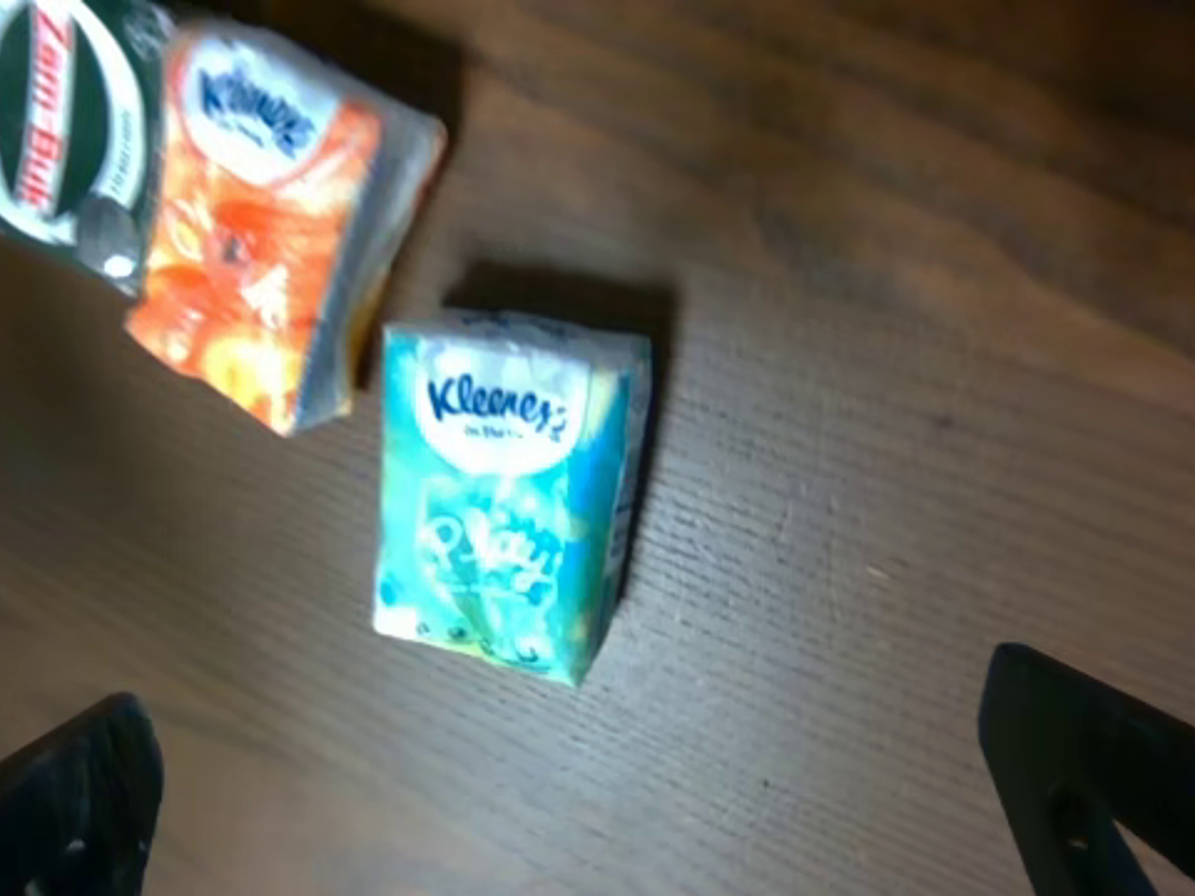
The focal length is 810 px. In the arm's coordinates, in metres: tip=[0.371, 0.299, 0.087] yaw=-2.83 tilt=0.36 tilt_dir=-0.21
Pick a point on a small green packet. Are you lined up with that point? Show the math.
Small green packet: at (48, 78)
Going straight down, the gripper lands at: (675, 499)
Gap right in the image ≈ -0.134 m
Gap up in the image ≈ 0.092 m
Image right, in the arm's axes = (cos(yaw), sin(yaw)) = (cos(-2.83), sin(-2.83)) = (-0.952, -0.307)
Image up, in the arm's axes = (-sin(yaw), cos(yaw)) = (0.307, -0.952)
Move = gap right × image right + gap up × image up = -0.134 × (-0.952, -0.307) + 0.092 × (0.307, -0.952) = (0.156, -0.046) m
New position = tip + move = (0.371, 0.299) + (0.156, -0.046) = (0.527, 0.253) m
Distance to move = √(0.156² + (-0.046)²) = 0.163 m
Lined up (within 0.02 m)? 0.163 ≥ 0.02, so no
